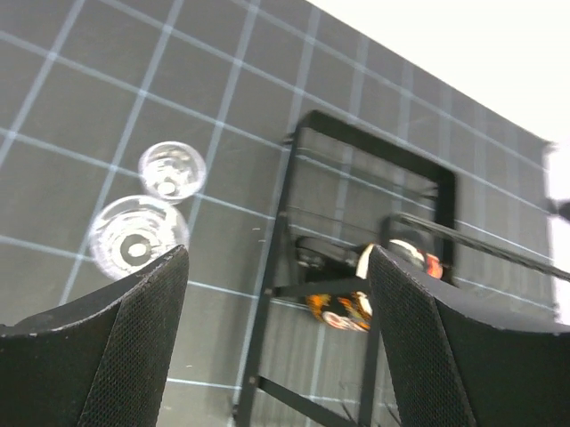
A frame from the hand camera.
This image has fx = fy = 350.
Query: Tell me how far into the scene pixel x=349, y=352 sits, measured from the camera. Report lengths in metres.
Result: approx. 0.486 metres
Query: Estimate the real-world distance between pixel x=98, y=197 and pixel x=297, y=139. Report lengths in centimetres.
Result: approx. 25.5 centimetres
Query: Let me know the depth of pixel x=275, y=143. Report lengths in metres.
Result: approx. 0.509 metres
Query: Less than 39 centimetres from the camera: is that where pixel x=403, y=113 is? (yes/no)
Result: no
